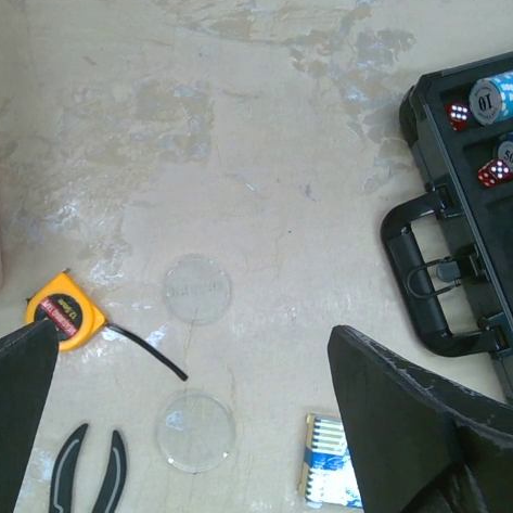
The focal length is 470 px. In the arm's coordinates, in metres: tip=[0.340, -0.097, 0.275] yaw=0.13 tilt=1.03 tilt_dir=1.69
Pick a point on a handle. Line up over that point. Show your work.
Handle: pixel (447, 344)
Spot straight below the gripper: (193, 341)
Gap right in the picture ~ 0.215 m
Gap up in the picture ~ -0.001 m
Picture right, in the arm's axes = (cos(yaw), sin(yaw)) = (cos(0.13), sin(0.13)) = (0.992, 0.130)
Picture up, in the arm's axes = (-sin(yaw), cos(yaw)) = (-0.130, 0.992)
Move = gap right * picture right + gap up * picture up = 0.215 * (0.992, 0.130) + (-0.001) * (-0.130, 0.992) = (0.213, 0.027) m
New position = tip + move = (0.340, -0.097) + (0.213, 0.027) = (0.553, -0.070) m
Distance to move = sqrt(0.213**2 + 0.027**2) = 0.215 m
Lined up to begin with (within 0.02 m)? 0.215 >= 0.02, so no
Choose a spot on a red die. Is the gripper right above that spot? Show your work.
Red die: pixel (457, 111)
Spot straight below the gripper: (193, 341)
Gap right in the picture ~ 0.223 m
Gap up in the picture ~ 0.197 m
Picture right, in the arm's axes = (cos(yaw), sin(yaw)) = (cos(0.13), sin(0.13)) = (0.992, 0.130)
Picture up, in the arm's axes = (-sin(yaw), cos(yaw)) = (-0.130, 0.992)
Move = gap right * picture right + gap up * picture up = 0.223 * (0.992, 0.130) + 0.197 * (-0.130, 0.992) = (0.196, 0.224) m
New position = tip + move = (0.340, -0.097) + (0.196, 0.224) = (0.536, 0.127) m
Distance to move = sqrt(0.196**2 + 0.224**2) = 0.298 m
Lined up (within 0.02 m)? 0.298 >= 0.02, so no
